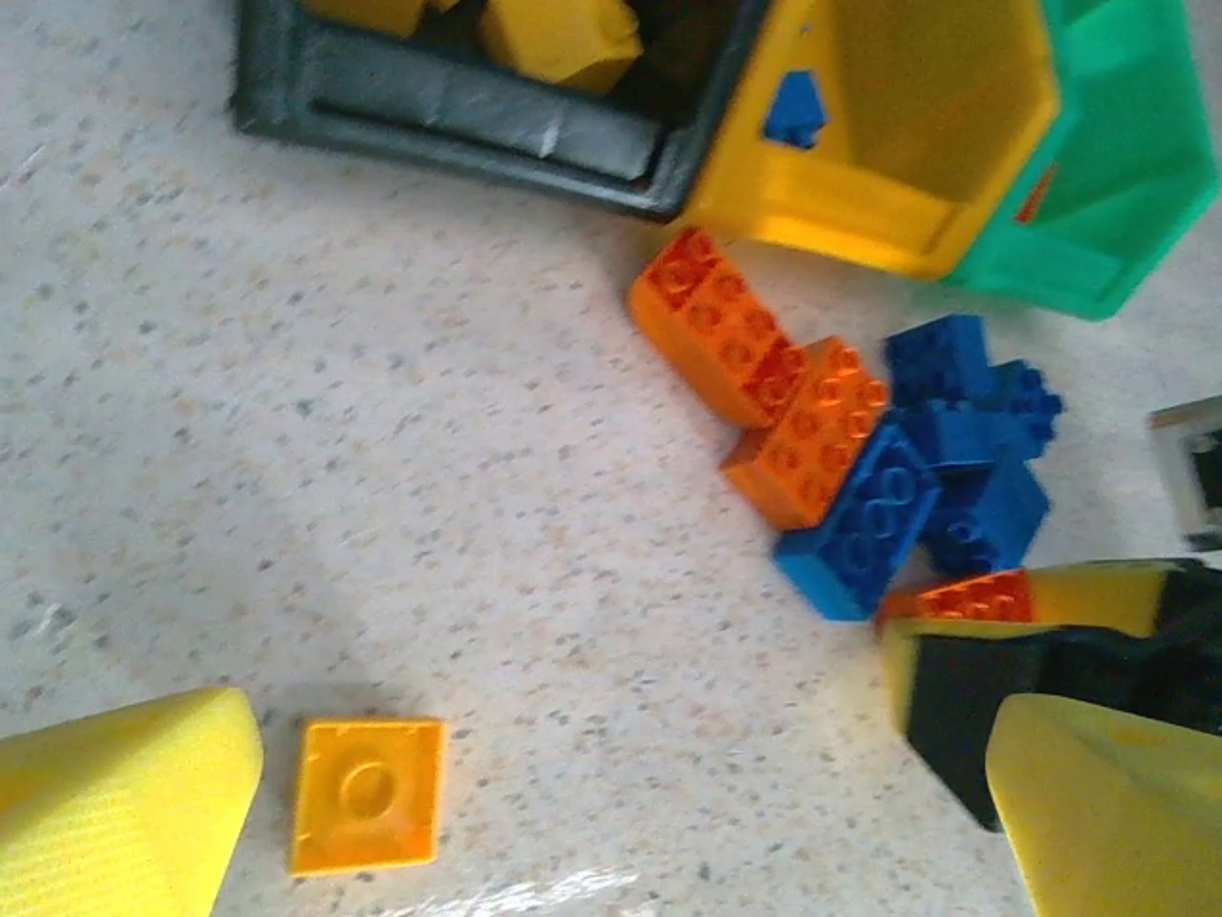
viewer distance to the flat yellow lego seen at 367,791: 16.9 cm
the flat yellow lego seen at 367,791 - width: 3.2 cm
